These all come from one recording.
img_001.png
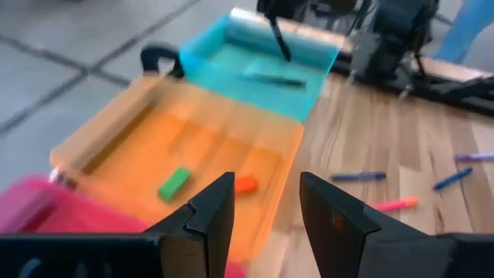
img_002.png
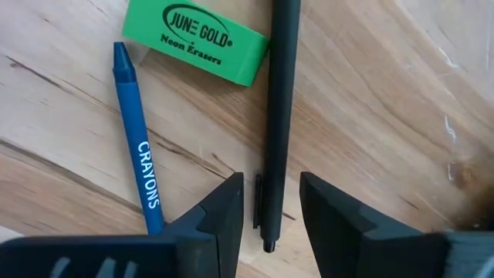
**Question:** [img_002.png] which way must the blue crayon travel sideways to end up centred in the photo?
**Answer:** right

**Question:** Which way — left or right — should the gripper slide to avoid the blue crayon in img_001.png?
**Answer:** left

